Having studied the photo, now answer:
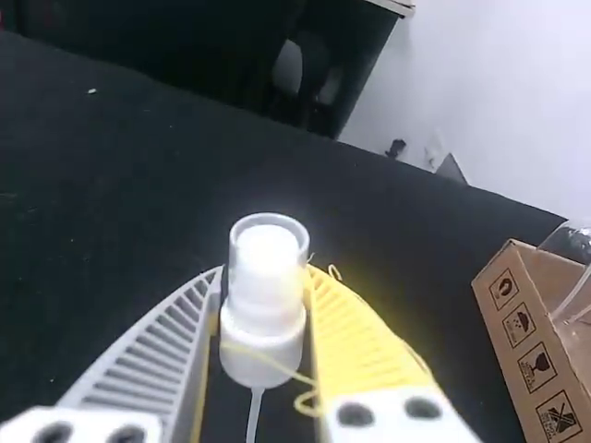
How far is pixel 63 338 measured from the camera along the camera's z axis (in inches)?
7.90

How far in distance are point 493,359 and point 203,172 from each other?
0.247m

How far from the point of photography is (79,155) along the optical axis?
298 millimetres

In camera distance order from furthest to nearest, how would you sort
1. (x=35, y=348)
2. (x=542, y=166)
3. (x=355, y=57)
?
(x=355, y=57)
(x=542, y=166)
(x=35, y=348)

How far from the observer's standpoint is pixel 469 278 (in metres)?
0.339

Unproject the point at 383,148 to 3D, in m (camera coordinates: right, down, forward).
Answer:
(0.400, -0.269, 1.685)

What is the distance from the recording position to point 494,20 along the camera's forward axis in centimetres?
122.8

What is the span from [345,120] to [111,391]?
1.663 meters

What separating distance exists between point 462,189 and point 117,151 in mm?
342

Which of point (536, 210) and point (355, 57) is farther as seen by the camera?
point (355, 57)

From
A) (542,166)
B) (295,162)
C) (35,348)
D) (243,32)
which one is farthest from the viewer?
(542,166)

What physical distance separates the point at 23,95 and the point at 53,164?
8.9cm

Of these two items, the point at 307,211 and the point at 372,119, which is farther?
the point at 372,119

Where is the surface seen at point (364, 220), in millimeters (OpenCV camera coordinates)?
(67, 4, 351)

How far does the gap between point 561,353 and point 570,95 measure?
0.918 metres

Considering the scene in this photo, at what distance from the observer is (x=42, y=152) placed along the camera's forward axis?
0.948 ft

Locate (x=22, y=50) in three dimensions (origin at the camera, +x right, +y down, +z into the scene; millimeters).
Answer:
(-234, -147, 375)

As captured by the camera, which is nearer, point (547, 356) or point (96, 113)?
point (547, 356)

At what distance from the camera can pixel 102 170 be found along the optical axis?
294 mm

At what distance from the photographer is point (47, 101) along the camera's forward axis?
13.10 inches

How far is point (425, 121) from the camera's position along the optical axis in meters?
1.550

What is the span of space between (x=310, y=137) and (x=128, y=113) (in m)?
0.173

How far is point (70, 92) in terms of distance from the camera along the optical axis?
0.351m
